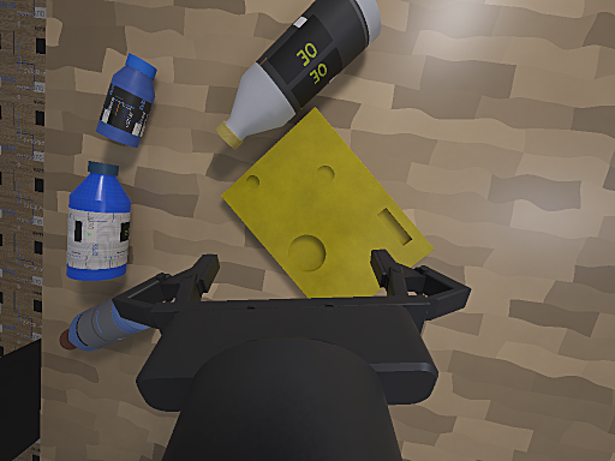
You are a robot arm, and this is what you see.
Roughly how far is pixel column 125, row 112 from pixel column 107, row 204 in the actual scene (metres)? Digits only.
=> 0.112
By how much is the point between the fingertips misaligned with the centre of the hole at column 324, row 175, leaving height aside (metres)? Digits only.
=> 0.068
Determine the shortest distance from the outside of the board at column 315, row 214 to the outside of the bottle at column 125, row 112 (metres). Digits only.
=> 0.127
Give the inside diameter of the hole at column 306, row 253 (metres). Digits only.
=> 0.048
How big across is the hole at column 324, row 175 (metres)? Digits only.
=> 0.023
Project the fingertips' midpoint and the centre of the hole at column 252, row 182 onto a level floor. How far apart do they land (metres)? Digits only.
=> 0.098
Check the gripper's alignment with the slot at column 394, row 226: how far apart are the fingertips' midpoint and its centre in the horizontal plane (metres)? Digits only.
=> 0.095
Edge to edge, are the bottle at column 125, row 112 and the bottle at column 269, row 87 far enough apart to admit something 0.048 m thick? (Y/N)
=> Y
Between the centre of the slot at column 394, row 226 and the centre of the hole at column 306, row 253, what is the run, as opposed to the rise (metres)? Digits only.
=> 0.111
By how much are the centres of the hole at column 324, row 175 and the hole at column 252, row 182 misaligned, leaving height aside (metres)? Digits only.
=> 0.090
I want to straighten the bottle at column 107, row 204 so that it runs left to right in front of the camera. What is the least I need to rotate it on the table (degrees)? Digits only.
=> 80
